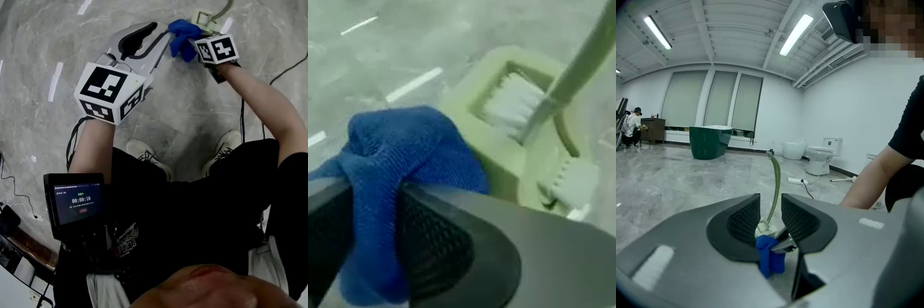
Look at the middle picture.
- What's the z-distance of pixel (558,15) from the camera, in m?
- About 0.350 m
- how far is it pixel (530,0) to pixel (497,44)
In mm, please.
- About 160 mm
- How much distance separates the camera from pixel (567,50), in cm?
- About 30.9 cm
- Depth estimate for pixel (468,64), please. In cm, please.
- About 30.7 cm
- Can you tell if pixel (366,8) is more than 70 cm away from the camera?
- No
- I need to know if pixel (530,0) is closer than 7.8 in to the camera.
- No
